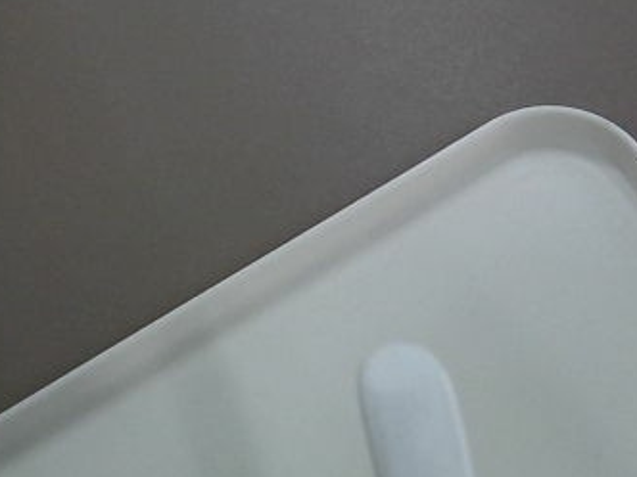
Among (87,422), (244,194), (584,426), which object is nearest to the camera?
(584,426)

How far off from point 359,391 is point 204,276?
0.067 m

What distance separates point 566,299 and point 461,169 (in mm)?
55

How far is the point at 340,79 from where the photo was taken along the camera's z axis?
318 mm

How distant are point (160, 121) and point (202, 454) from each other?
0.398 feet

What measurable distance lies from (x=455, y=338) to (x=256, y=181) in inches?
3.51

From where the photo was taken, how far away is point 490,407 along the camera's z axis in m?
0.266

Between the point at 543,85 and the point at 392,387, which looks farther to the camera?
the point at 543,85

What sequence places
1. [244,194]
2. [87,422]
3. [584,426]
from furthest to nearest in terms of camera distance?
[244,194] → [87,422] → [584,426]

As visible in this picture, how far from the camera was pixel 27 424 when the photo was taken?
28.8cm

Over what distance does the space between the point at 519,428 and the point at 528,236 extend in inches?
2.41

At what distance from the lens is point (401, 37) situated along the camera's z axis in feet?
1.049

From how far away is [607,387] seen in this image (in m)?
0.262

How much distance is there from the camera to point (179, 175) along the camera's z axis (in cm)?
31.6

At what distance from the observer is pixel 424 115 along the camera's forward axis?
1.007ft

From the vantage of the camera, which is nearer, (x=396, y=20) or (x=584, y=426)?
(x=584, y=426)

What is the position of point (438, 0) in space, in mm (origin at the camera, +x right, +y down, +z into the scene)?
(44, -88, 323)

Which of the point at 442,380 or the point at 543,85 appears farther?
the point at 543,85

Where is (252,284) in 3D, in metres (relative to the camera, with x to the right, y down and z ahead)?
(-0.021, 0.015, 0.290)

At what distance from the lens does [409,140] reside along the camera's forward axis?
30.5 cm

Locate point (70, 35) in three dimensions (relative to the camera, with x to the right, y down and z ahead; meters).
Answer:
(-0.095, -0.078, 0.346)

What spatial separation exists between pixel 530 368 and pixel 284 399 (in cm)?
7.6

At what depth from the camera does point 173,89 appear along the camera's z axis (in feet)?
1.081
